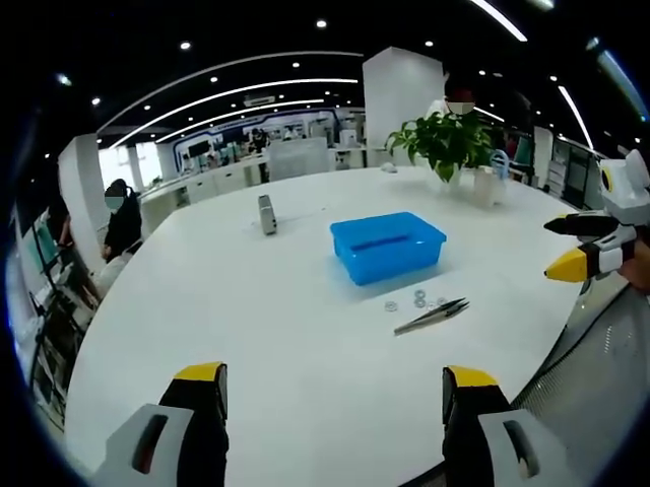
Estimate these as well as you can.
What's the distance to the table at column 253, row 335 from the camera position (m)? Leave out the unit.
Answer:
0.250
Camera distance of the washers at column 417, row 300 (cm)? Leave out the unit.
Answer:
28.0
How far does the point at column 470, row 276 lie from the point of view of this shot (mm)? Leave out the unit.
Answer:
310
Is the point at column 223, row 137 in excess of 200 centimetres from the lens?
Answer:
Yep.
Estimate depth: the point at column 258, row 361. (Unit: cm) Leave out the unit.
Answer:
21.7
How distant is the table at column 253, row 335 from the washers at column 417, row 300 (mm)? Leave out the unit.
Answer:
226
